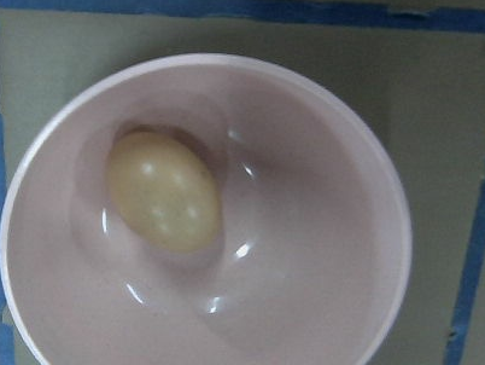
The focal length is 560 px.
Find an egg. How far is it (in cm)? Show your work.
Location: (164, 192)
Edges: (115, 144), (211, 240)
Size in pixels = sqrt((211 - 115)**2 + (240 - 144)**2) = 136 px
Physical size ~ 5.7 cm
Distance from the camera = focal length * physical size / size in pixels = 560 * 5.7 / 136 = 23.5 cm
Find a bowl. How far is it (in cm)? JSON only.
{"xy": [226, 337], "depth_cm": 25.9}
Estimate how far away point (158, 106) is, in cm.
22.7
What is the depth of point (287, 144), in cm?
23.8
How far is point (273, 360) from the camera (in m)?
0.247
